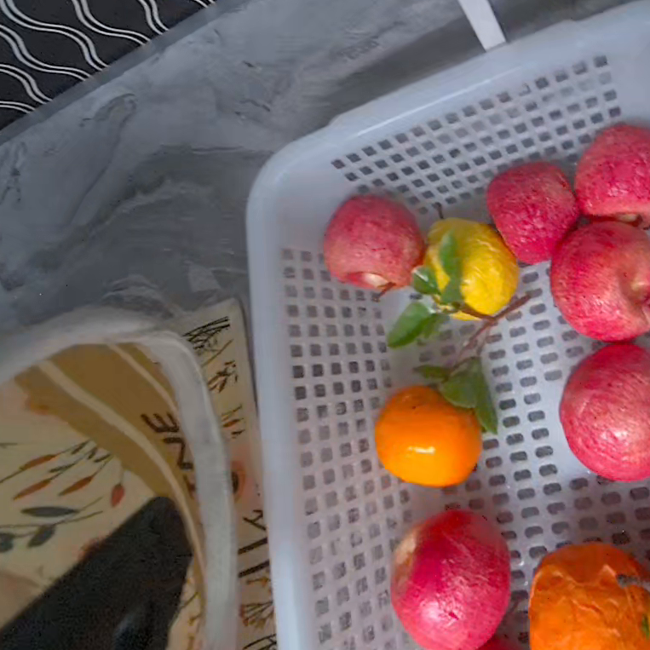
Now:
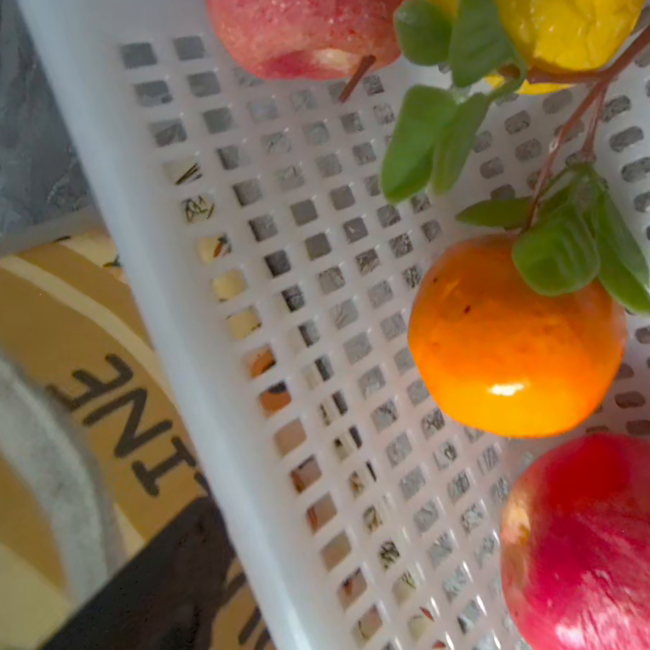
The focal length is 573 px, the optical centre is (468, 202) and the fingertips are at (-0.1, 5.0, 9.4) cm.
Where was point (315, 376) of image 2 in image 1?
[322, 434]
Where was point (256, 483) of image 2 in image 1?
[289, 474]
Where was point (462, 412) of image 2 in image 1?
[396, 463]
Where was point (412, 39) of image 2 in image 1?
[420, 281]
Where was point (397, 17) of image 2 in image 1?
[414, 271]
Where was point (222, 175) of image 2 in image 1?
[306, 319]
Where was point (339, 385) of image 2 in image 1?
[331, 444]
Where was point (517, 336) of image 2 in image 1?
[435, 422]
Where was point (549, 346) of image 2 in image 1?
[449, 429]
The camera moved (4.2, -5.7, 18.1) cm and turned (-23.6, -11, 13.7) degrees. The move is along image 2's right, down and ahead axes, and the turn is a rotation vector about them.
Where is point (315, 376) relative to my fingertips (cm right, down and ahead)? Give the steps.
Same point in image 1: (322, 434)
Lens distortion: small, but non-square pixels can throw off triangulation
Depth ≈ 17.0 cm
Right of the camera ≈ -4.5 cm
Down from the camera ≈ 4.8 cm
Offset = (right, down, depth) − fingertips = (-4.5, 4.8, 17.0) − (-0.1, 5.0, 9.4) = (-4.4, -0.2, 7.6) cm
Is that point where the fingertips would close? no
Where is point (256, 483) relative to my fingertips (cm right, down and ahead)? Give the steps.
Same point in image 1: (289, 474)
Lens distortion: small
Without the rotation = (289, 474) rotated by (23.6, 11, -13.7) degrees = (450, 234)
Parallax in y = 234 − 483 = -249 px
Pixels from centre = 234 − 202 = 32 px
Depth = (focal length × move down − pixels from centre × move ahead) ÷ parallax = (573 × (-5.7) − 32 × 18.1) ÷ (-249) = (-3266.1 − 579.2) ÷ (-249) = -3845.3 ÷ (-249) = 15.4 cm
Right of the camera ≈ -5.7 cm
Down from the camera ≈ 7.1 cm
Offset = (right, down, depth) − fingertips = (-5.7, 7.1, 15.4) − (-0.1, 5.0, 9.4) = (-5.6, 2.1, 6.0) cm
Is that point where the fingertips would close? no
